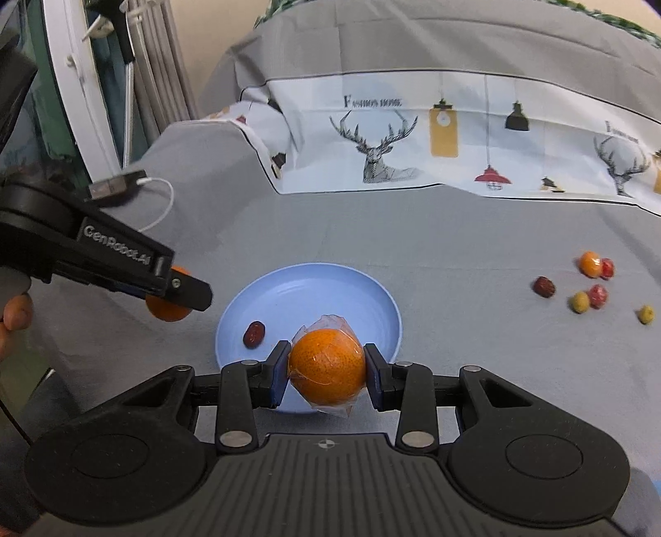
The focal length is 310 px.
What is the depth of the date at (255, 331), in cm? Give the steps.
Real size ≈ 3.2 cm
Edge pixels: (247, 348), (261, 322)
Apparent size = sqrt((261 - 247)^2 + (348 - 322)^2) = 30 px
Distance = focal length * real size / apparent size = 310 * 3.2 / 30 = 33.1 cm
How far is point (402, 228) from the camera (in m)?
0.467
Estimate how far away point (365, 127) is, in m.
0.612
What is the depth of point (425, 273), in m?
0.390
